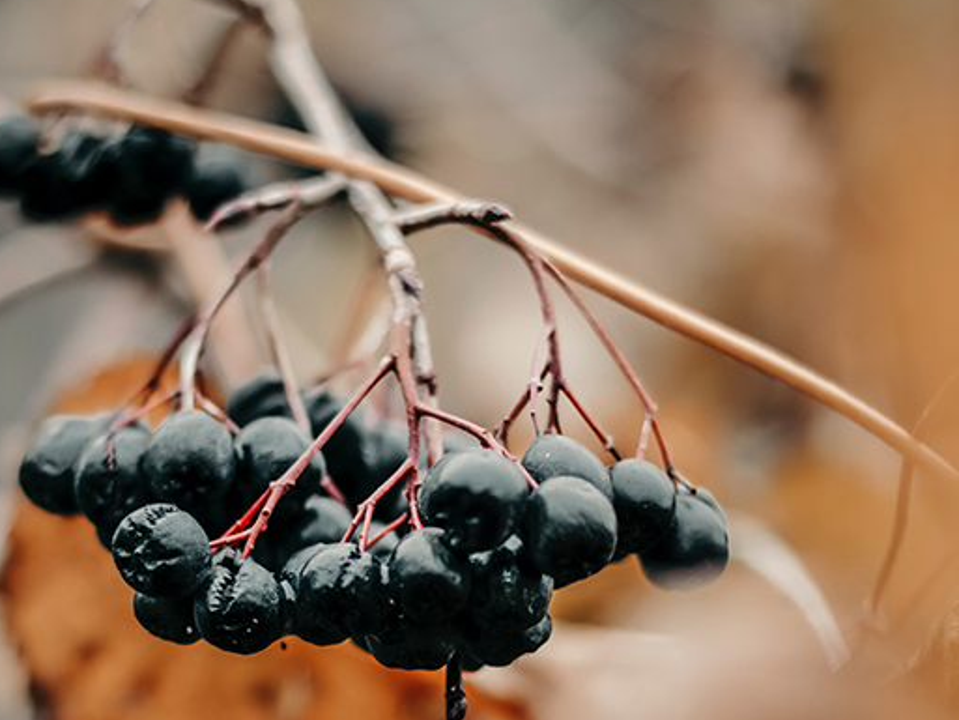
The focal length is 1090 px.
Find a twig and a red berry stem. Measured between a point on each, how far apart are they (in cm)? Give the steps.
Twig: at (275, 201), depth: about 11.9 cm
Red berry stem: at (305, 460), depth: about 10.0 cm
Offset in the image plane: about 2.8 cm
Depth offset = 11.9 - 10.0 = 1.9 cm
Distance = sqrt(offset in the image plane^2 + depth offset^2) = sqrt(2.8^2 + 1.9^2) = 3.4 cm
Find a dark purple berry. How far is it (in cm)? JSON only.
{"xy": [569, 530], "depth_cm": 9.2}
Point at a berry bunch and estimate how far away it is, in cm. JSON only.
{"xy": [374, 571], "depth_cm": 9.6}
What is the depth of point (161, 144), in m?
0.15
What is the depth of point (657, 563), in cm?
11.5
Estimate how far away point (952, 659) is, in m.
0.12
